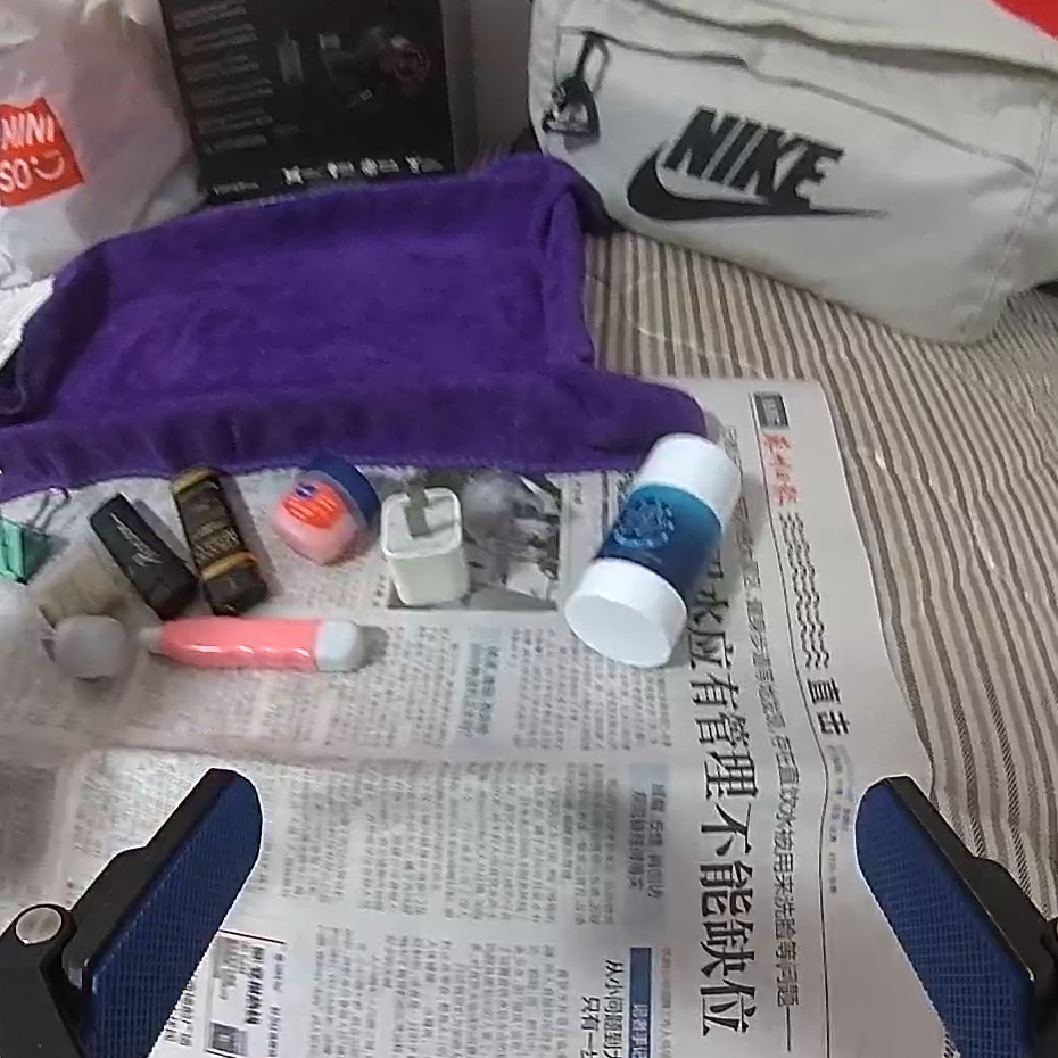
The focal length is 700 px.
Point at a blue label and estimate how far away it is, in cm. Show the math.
Pixel: (662, 529)
Opposite edges: (620, 513), (710, 560)
Size in the image = √((710 − 620)² + (560 − 513)²) = 102 px
Physical size ≈ 3.2 cm
Distance = focal length × physical size / size in the image = 700 × 3.2 / 102 = 22.0 cm
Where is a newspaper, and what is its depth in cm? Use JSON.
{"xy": [555, 986], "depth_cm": 16.7}
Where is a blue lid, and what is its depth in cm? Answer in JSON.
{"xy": [333, 468], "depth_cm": 25.4}
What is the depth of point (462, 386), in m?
0.25
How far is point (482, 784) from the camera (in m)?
0.19
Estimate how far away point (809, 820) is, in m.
0.19
